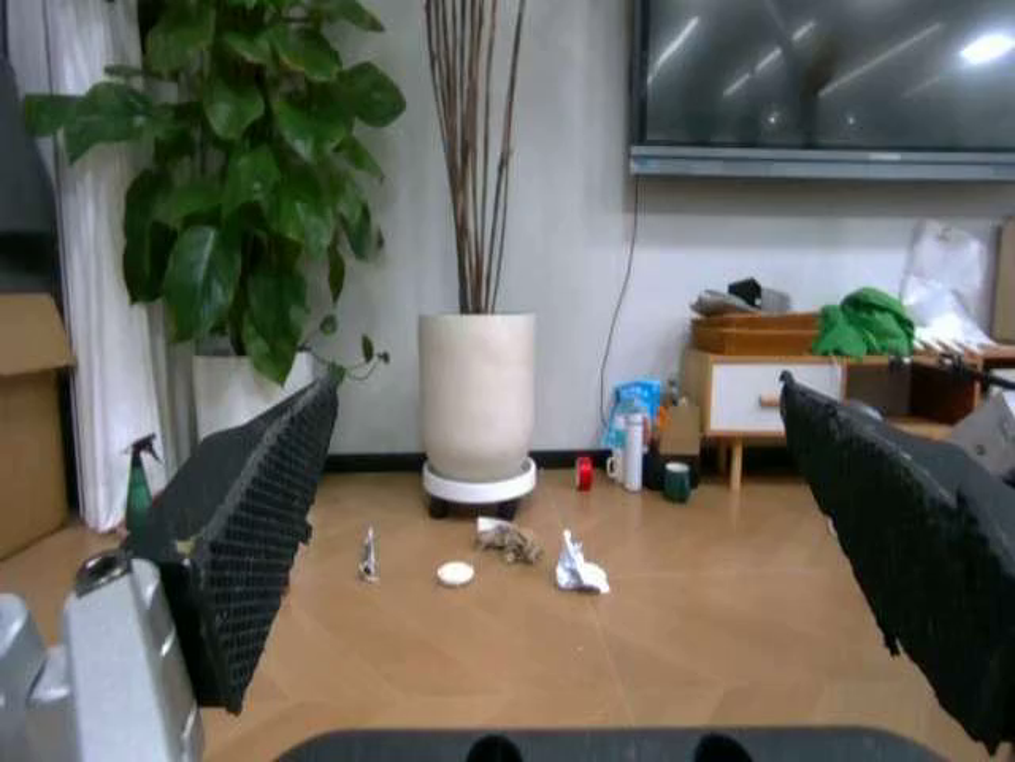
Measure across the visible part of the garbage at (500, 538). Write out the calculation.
True size ≈ 19.1 cm
Opposite edges: (478, 530), (540, 555)
Size in the image = sqrt((540 - 478)^2 + (555 - 530)^2) = 67 px
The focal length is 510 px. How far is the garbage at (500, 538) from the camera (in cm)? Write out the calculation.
Depth = focal length * true size / size in the image = 510 * 19.1 / 67 = 145.4 cm
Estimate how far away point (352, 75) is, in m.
1.653
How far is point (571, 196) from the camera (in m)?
2.010
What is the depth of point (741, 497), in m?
1.774
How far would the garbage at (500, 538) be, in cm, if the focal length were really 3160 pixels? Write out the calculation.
Depth = focal length * true size / size in the image = 3160 * 19.1 / 67 = 900.8 cm
